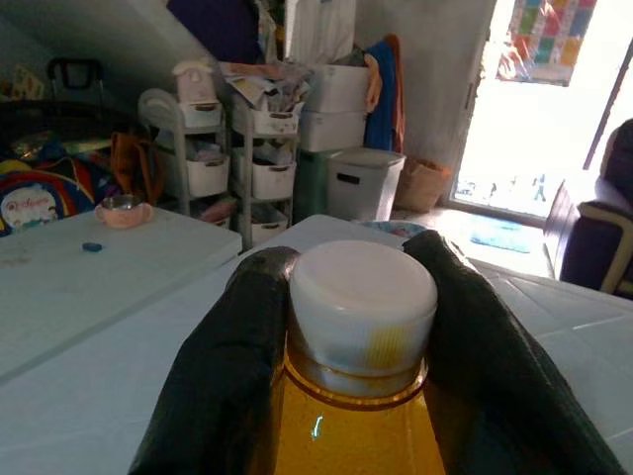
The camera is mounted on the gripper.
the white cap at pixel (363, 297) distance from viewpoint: 6.7 centimeters.
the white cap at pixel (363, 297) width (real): 2.4 centimeters.
